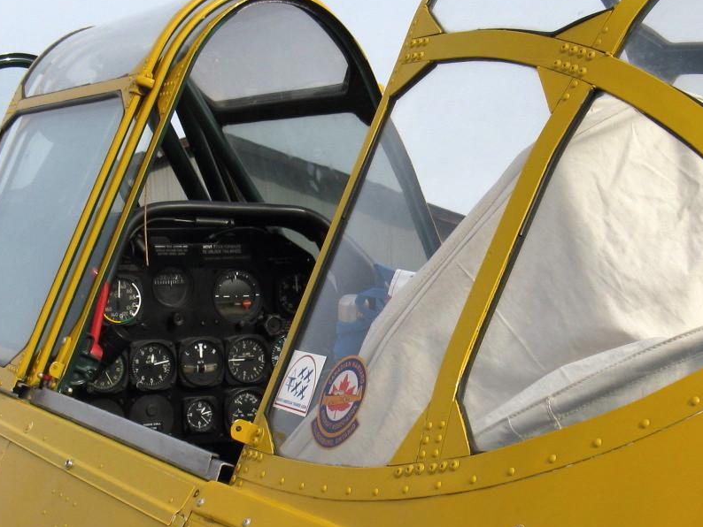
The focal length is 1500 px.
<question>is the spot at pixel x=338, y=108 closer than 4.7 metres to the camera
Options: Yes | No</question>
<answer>Yes</answer>
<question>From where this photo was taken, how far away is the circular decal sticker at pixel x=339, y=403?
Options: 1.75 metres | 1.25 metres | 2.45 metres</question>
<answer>1.75 metres</answer>
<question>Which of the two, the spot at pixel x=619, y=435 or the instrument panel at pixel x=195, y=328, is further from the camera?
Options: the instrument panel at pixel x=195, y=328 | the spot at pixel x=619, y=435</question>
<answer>the instrument panel at pixel x=195, y=328</answer>
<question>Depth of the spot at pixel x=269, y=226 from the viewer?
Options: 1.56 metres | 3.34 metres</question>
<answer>3.34 metres</answer>
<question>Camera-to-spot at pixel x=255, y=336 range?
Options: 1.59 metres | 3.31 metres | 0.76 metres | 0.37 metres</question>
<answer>3.31 metres</answer>
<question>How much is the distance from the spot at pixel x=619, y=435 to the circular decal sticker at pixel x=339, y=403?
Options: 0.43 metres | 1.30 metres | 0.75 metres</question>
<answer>0.43 metres</answer>
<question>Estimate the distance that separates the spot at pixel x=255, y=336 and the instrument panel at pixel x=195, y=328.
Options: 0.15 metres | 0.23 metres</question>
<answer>0.15 metres</answer>
